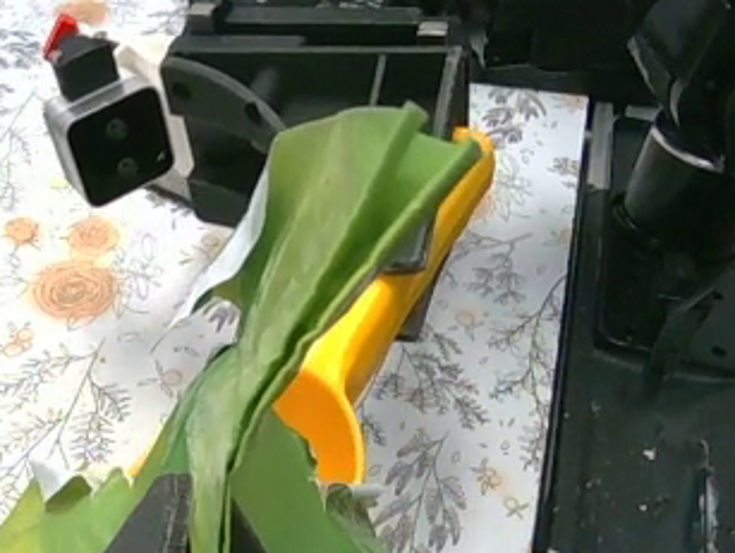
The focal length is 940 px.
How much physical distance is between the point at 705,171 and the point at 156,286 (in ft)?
0.88

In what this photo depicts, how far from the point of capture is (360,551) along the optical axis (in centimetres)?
17.8

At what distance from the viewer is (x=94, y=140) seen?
358 mm

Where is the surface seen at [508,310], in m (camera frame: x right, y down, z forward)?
(0.069, 0.018, 0.489)

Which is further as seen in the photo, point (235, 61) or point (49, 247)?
point (49, 247)

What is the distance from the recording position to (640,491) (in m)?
0.42

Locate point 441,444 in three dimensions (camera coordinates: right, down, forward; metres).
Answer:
(0.032, 0.074, 0.417)

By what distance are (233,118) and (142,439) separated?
0.15 meters

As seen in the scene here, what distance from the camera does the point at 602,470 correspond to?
42.2 centimetres

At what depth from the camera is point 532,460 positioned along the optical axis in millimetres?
418

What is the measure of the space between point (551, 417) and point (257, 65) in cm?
21.8

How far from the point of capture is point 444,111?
0.30 metres

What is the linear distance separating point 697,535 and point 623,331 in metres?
0.11

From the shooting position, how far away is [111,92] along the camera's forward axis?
1.173ft

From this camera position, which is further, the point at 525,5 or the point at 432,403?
the point at 432,403

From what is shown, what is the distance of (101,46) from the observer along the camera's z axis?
35.3 cm

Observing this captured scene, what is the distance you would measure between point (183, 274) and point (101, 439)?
0.368ft

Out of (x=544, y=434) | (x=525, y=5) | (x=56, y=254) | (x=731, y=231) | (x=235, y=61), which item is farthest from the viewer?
(x=731, y=231)

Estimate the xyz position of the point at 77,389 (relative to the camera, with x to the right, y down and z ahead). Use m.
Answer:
(-0.131, 0.051, 0.411)

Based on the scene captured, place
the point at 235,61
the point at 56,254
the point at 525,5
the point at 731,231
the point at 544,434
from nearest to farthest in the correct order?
1. the point at 235,61
2. the point at 525,5
3. the point at 544,434
4. the point at 56,254
5. the point at 731,231

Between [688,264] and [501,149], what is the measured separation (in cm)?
13.2

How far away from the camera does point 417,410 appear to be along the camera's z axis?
1.411 ft
